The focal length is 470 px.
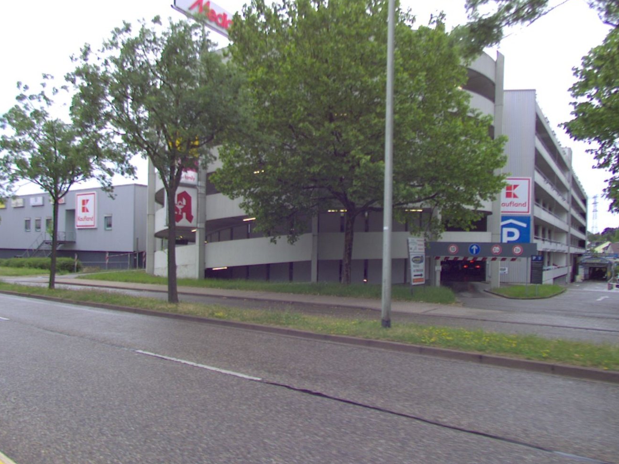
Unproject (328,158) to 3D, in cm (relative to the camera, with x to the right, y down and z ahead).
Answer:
(71, -268, 1799)

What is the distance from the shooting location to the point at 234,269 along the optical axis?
33.2 metres

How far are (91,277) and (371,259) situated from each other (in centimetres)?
1911

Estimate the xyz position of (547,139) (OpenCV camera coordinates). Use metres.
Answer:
(24.90, -9.36, 51.54)

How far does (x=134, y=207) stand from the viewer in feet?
160

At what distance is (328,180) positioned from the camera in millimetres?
20083

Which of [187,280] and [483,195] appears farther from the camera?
[187,280]

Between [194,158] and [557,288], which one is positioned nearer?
[194,158]

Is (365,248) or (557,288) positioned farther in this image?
(557,288)

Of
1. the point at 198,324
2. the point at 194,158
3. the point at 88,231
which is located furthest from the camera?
the point at 88,231

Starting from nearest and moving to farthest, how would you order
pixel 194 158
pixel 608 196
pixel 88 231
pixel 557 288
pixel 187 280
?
pixel 194 158 → pixel 608 196 → pixel 187 280 → pixel 557 288 → pixel 88 231

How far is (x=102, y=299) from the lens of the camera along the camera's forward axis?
15.9m

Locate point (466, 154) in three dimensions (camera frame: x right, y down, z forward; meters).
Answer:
(5.93, -2.83, 18.43)

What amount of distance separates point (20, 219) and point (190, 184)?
151ft

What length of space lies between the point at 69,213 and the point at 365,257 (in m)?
43.6

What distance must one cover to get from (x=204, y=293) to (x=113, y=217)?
1300 inches

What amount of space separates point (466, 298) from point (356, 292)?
503cm

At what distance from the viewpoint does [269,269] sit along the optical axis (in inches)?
1253

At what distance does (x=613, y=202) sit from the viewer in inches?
680

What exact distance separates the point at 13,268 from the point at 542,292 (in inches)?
1839

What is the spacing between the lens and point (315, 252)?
26.3 meters

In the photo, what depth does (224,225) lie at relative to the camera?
31583mm

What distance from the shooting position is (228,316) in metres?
11.8
